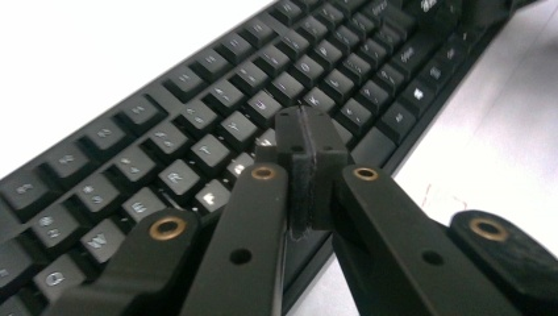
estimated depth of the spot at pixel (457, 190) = 16.3 cm
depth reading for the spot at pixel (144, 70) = 18.0 cm
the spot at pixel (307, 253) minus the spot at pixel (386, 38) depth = -6.3 cm
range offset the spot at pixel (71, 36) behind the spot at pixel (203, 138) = 4.8 cm
